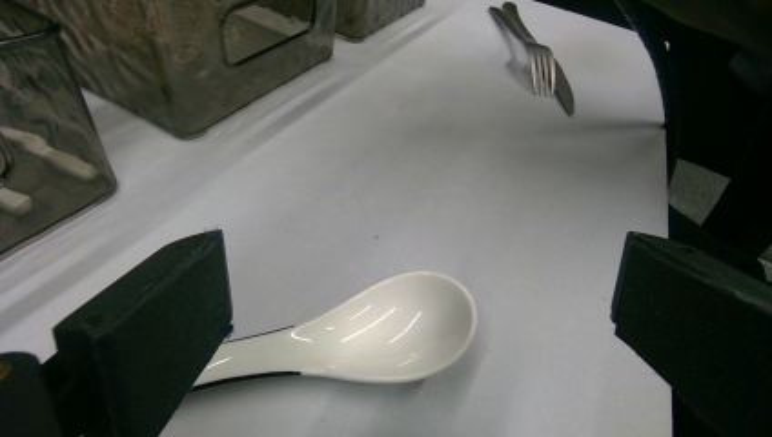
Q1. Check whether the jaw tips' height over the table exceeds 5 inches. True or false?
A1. False.

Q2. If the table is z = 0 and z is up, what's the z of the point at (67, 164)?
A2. It's 1.0 inches up.

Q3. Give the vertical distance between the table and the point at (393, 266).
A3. Its height is 0.0 inches.

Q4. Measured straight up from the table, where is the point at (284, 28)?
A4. It's 1.6 inches up.

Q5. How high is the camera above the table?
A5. It's 6.0 inches up.

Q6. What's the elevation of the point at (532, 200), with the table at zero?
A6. Its height is 0.0 inches.

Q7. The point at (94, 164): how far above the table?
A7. It's 0.7 inches up.

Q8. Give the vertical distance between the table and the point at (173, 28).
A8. Its height is 2.4 inches.

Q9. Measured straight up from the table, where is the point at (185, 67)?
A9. Its height is 1.6 inches.

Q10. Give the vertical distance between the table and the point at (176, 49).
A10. Its height is 2.0 inches.

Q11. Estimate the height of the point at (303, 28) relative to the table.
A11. It's 1.4 inches up.

